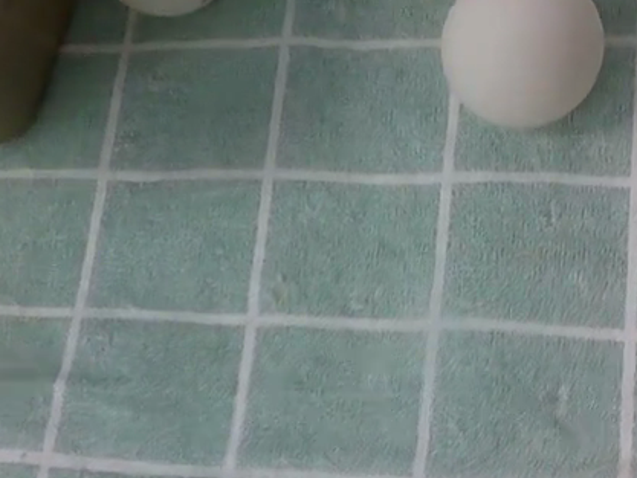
estimated depth of the spot at 303,29	0.389m
the spot at 518,258 to the spot at 503,301 straight line	0.012m
the spot at 506,80 range from camera	0.336m
distance camera to the spot at 555,426	0.329m
distance camera to the spot at 565,9	0.334m
measured depth of the spot at 341,413	0.343m
the spot at 503,301 depth	0.343m
camera depth of the spot at 518,258	0.347m
